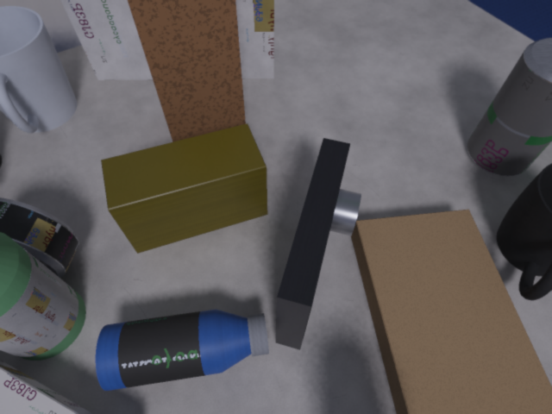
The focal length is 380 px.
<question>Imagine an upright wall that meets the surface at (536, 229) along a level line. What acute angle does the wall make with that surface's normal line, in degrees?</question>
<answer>89</answer>
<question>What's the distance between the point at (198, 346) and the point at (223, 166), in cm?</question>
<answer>13.9</answer>
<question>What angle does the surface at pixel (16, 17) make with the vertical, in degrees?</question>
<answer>3</answer>
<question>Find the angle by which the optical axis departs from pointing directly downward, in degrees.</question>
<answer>33</answer>
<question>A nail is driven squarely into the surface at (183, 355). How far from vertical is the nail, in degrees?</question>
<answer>31</answer>
